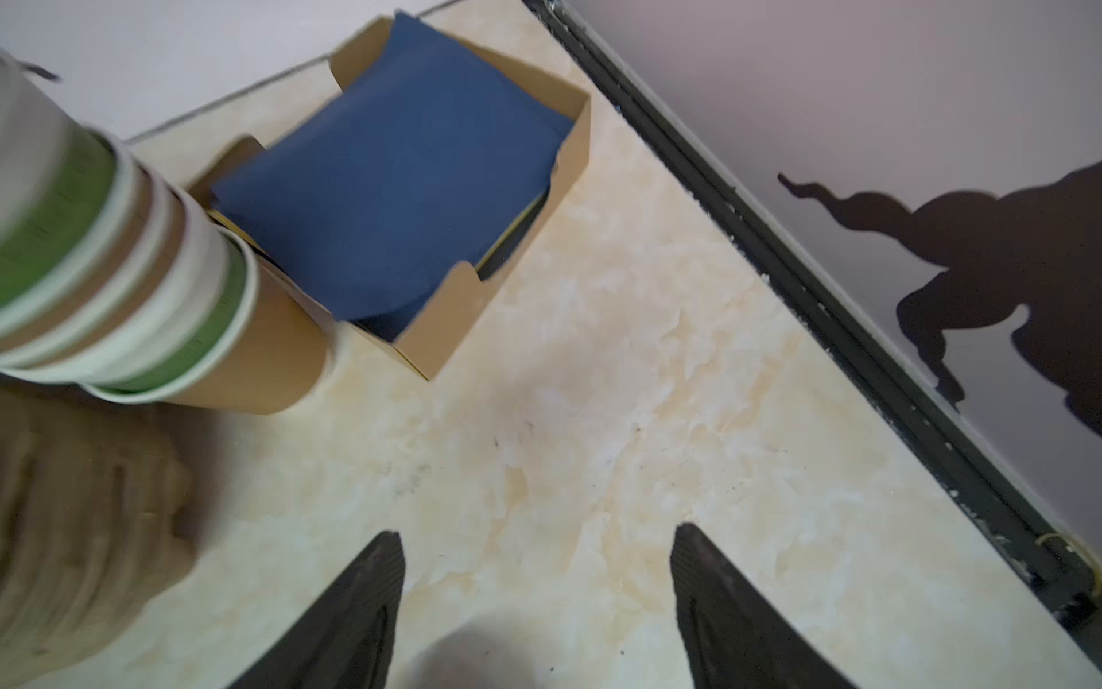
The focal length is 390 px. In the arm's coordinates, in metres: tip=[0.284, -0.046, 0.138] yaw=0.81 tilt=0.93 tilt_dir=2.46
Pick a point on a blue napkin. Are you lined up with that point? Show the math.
Blue napkin: pixel (392, 190)
Going straight down, the gripper lands at: (559, 537)
Error right in the picture ≈ -0.094 m
Error up in the picture ≈ 0.183 m
Picture right, in the arm's axes = (cos(yaw), sin(yaw)) = (cos(0.81), sin(0.81)) = (0.689, 0.724)
Picture up, in the arm's axes = (-sin(yaw), cos(yaw)) = (-0.724, 0.689)
Move = error right · picture right + error up · picture up = -0.094 · (0.689, 0.724) + 0.183 · (-0.724, 0.689) = (-0.197, 0.058) m
Goal = tip + move = (0.284, -0.046) + (-0.197, 0.058) = (0.087, 0.012) m
Distance to move = √((-0.197)² + 0.058²) = 0.205 m
Lined up (within 0.02 m)? 0.205 ≥ 0.02, so no
